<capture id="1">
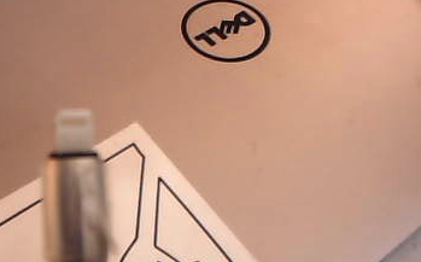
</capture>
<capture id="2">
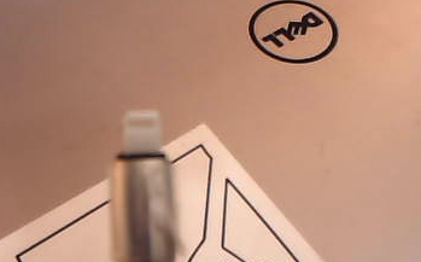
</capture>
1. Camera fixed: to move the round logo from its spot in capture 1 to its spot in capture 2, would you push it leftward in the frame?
no
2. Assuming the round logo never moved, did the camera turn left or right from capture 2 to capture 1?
right
